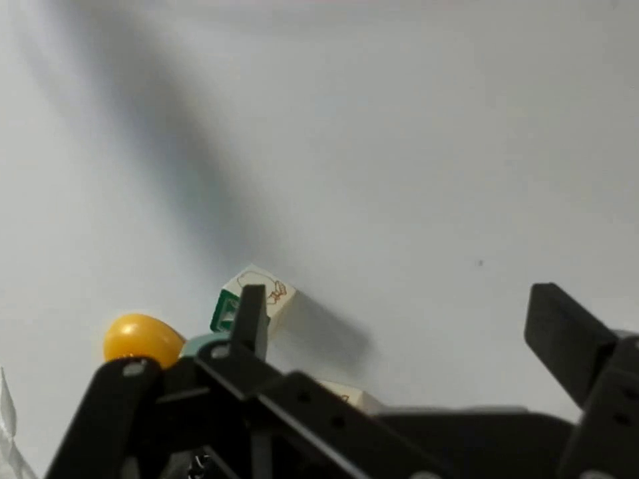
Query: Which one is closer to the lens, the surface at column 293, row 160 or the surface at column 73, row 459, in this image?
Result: The surface at column 73, row 459
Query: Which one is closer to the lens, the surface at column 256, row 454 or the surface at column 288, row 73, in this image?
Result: The surface at column 256, row 454
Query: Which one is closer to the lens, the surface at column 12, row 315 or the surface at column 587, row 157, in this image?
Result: The surface at column 587, row 157
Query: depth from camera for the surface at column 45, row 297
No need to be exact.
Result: 36 cm
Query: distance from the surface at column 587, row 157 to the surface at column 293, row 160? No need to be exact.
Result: 13 cm
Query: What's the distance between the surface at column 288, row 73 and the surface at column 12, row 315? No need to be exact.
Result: 31 cm
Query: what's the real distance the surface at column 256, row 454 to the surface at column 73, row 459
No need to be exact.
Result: 3 cm
